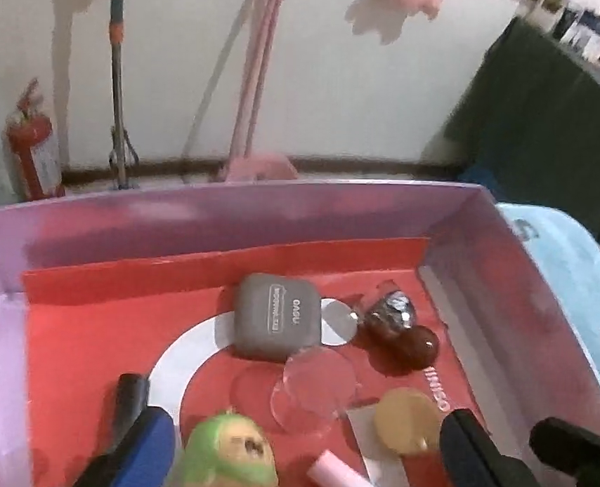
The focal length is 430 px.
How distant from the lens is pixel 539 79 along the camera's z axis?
1.104 meters

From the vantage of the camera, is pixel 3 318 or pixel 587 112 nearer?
pixel 3 318

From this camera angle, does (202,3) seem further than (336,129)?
No

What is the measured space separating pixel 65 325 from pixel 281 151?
4.085 ft

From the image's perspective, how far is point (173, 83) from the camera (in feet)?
3.611

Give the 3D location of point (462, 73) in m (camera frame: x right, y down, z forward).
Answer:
(0.544, -0.595, 1.330)

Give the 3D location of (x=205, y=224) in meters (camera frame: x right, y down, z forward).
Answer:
(-0.051, -0.011, 0.230)

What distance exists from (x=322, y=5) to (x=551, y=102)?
0.701 m

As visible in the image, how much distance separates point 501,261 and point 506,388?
0.282 ft

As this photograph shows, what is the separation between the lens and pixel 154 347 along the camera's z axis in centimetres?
22.2

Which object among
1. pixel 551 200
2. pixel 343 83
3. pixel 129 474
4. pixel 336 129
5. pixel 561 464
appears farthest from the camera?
pixel 336 129

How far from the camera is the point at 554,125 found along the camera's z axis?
1071mm

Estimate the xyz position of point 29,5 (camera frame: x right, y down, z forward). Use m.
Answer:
(-0.642, -0.600, 0.780)

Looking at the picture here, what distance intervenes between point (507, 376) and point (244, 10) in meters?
1.049

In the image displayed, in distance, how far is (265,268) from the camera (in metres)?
0.257

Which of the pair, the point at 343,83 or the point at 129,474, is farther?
the point at 343,83

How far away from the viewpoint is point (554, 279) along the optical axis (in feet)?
1.145

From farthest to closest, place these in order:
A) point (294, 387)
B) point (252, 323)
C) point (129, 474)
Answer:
point (252, 323), point (294, 387), point (129, 474)

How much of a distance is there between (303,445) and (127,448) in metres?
0.140

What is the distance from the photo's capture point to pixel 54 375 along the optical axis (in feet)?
0.639

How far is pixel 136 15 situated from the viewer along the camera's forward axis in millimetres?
917

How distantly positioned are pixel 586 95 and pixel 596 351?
3.212 ft

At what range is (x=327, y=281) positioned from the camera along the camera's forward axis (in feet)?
0.899
